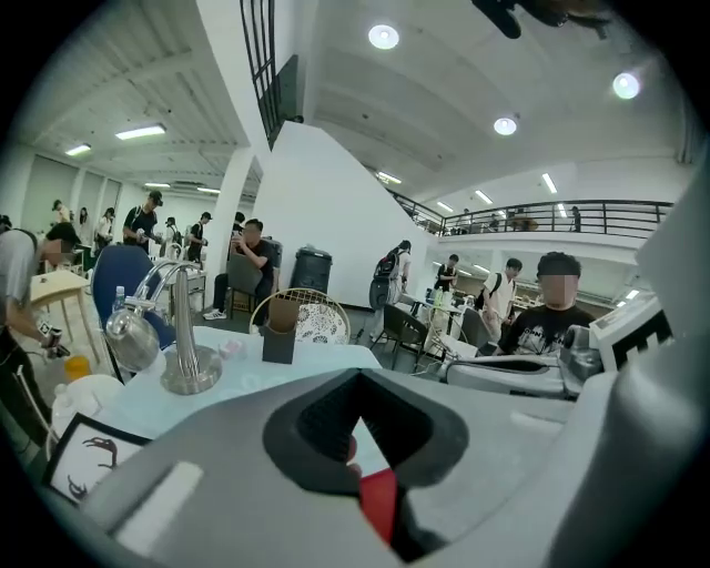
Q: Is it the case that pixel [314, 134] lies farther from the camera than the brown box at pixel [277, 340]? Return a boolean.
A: true
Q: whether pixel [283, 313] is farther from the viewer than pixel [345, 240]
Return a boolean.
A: false
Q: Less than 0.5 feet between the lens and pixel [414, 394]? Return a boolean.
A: true
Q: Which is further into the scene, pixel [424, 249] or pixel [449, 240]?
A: pixel [449, 240]
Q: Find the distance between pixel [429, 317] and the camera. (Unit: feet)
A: 5.4
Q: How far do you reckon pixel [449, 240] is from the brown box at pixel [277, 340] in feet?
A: 17.6
